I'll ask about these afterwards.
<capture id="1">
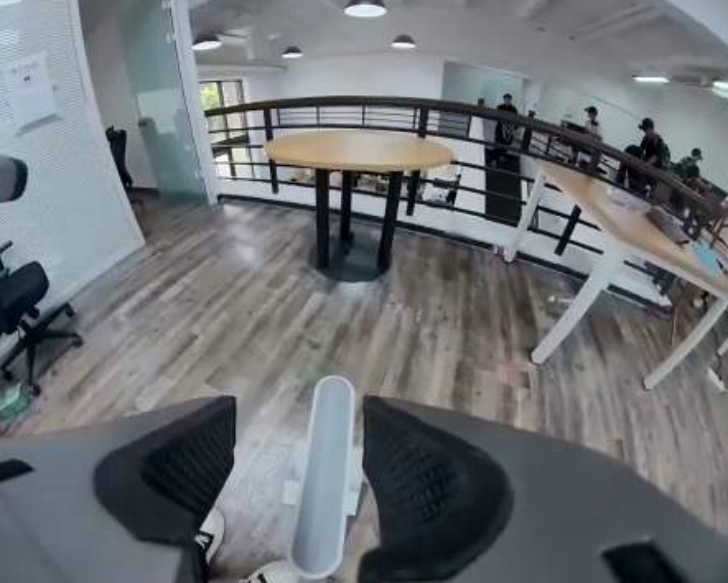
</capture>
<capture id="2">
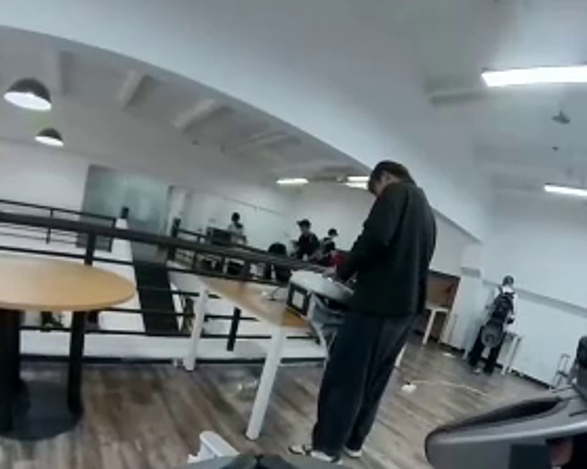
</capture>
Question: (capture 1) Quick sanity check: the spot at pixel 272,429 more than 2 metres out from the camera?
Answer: No

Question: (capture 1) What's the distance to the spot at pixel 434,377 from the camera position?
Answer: 1.1 metres from the camera.

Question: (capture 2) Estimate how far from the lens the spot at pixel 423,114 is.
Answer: The spot at pixel 423,114 sits about 4.0 metres away.

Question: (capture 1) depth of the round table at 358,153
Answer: Looks like 1.0 metres.

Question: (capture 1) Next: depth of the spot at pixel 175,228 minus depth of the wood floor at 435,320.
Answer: Estimated 0.5 metres.

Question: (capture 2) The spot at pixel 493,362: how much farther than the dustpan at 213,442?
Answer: By about 4.2 metres.

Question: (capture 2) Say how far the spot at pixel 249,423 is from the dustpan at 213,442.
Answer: approx 1.4 metres

